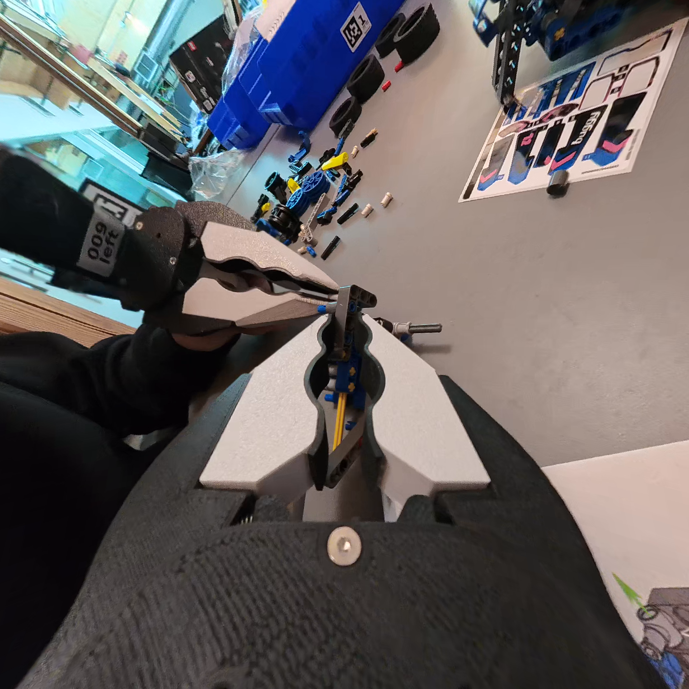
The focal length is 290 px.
Operator: Depth estimate for the point at (x=573, y=68), please. [inches] Round it. Number only.
Robot: 6
Operator: Depth estimate for the point at (x=62, y=169), please. [inches] Round it. Number only.
Robot: 162
Operator: Depth estimate for the point at (x=518, y=243), please. [inches] Round it. Number only.
Robot: 6
Operator: Depth estimate for the point at (x=683, y=533), please. [inches] Round it. Number only.
Robot: 3
Operator: Depth estimate for the point at (x=642, y=177), please. [inches] Round it. Number only.
Robot: 5
Operator: Estimate, in the real 3D scene, the distance from the point at (x=518, y=243) to the point at (x=173, y=602). [inches] Round it. Number only.
Robot: 7
